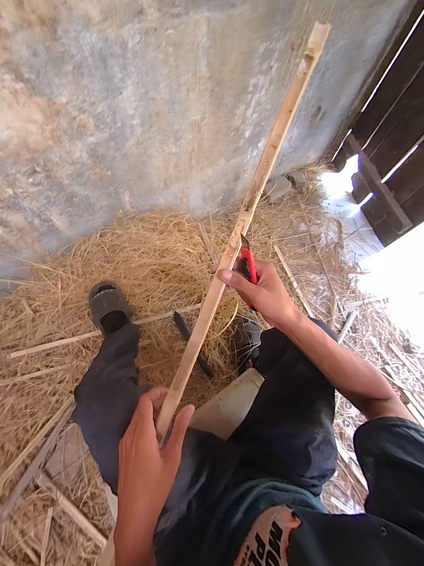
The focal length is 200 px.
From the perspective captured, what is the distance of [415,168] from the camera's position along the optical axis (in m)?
0.977

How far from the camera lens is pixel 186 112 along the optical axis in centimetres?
69.3

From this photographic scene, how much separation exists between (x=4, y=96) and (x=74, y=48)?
0.615 ft

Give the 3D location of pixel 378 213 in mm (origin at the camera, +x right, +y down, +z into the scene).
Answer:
(985, -412, 1185)

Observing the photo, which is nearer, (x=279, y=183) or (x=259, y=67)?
(x=259, y=67)

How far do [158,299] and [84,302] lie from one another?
292 millimetres

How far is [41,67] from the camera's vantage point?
1.444ft

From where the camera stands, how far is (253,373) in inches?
26.80

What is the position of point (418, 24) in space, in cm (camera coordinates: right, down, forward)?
(92.4, -115.6, 89.8)

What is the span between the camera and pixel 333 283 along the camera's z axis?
109.2cm

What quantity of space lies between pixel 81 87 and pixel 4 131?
21.3cm

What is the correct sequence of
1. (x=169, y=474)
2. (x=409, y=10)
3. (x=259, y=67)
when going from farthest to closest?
(x=409, y=10) > (x=259, y=67) > (x=169, y=474)

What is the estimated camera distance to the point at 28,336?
78.8cm

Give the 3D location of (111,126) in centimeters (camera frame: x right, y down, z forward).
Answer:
(-30.0, -46.8, 60.0)

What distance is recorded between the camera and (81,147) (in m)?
0.597

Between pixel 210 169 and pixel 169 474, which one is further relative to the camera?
pixel 210 169

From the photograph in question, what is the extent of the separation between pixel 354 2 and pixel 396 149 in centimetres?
64.8

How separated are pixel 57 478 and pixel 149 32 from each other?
4.315 ft

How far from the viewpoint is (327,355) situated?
1.103 ft

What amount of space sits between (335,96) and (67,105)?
4.263ft

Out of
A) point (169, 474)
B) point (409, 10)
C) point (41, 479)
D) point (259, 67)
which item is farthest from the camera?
point (409, 10)

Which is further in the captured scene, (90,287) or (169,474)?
(90,287)

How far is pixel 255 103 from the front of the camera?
2.711 ft
